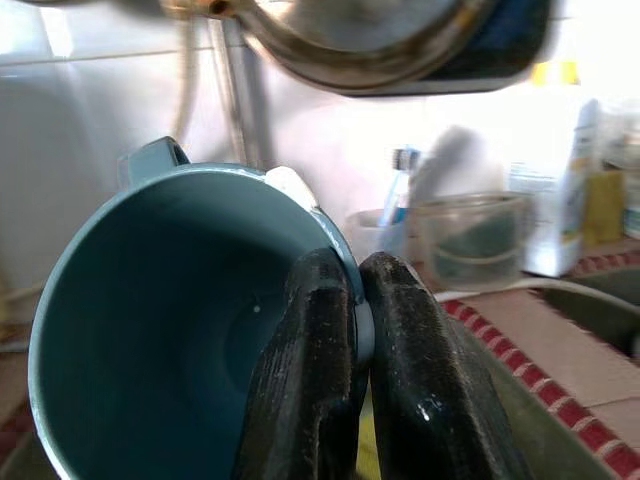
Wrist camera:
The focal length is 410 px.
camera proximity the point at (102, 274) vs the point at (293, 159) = The point at (102, 274)
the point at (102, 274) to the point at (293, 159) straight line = 36.9 cm
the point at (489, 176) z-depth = 49.0 cm
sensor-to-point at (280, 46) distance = 37.2 cm
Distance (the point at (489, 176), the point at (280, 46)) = 28.9 cm
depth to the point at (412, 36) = 35.4 cm
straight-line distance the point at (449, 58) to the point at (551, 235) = 21.3 cm
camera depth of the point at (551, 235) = 42.4 cm
